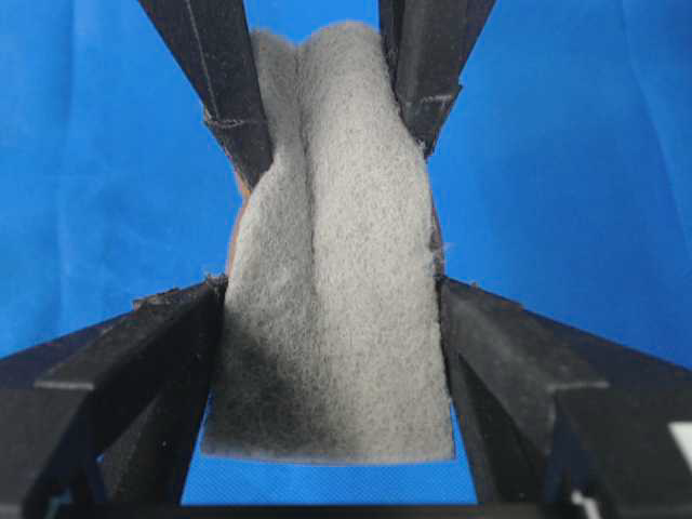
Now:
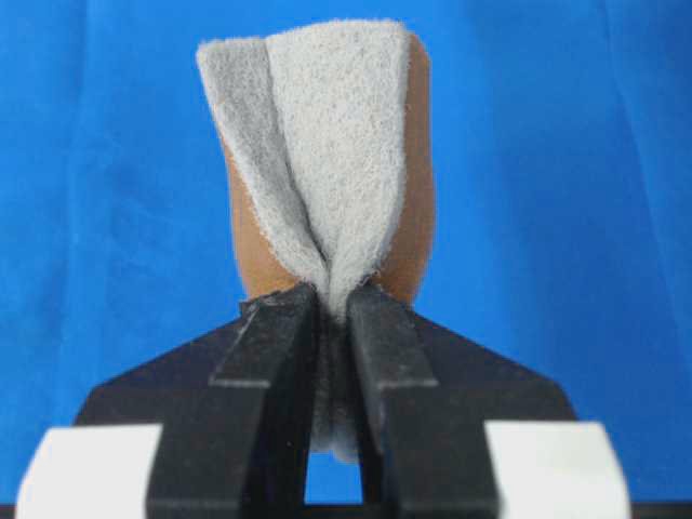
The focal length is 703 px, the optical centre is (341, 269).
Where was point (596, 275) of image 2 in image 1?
[624, 279]
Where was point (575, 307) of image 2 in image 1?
[603, 316]
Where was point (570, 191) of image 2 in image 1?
[591, 190]
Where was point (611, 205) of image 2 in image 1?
[636, 203]
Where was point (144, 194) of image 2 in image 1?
[140, 216]
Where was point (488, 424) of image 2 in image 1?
on the gripper
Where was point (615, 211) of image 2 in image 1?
[641, 209]
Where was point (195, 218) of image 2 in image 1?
[194, 239]
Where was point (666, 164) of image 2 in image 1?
out of view
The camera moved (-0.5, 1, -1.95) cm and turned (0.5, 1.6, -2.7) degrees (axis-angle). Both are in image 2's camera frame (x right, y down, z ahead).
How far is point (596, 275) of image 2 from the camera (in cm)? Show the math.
Same point in image 1: (624, 279)
Lens distortion: small
Without the rotation = (624, 279) rotated by (-0.5, -1.6, 2.7) degrees = (601, 298)
Shift in y = 298 - 275 = 23 px
Pixels from centre = 298 - 269 = 29 px
Depth = (focal length · move down - pixels from centre · move ahead) / shift = (703 · 1 - 29 · (-1.95)) / 23 = (703 - (-56.55)) / 23 = 759.55 / 23 = 33.0 cm
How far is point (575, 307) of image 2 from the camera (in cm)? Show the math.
Same point in image 1: (603, 316)
Lens distortion: small
Without the rotation = (603, 316) rotated by (-0.5, -1.6, 2.7) degrees = (578, 333)
Shift in y = 333 - 307 = 26 px
Pixels from centre = 333 - 269 = 64 px
Depth = (focal length · move down - pixels from centre · move ahead) / shift = (703 · 1 - 64 · (-1.95)) / 26 = (703 - (-124.8)) / 26 = 827.8 / 26 = 31.8 cm
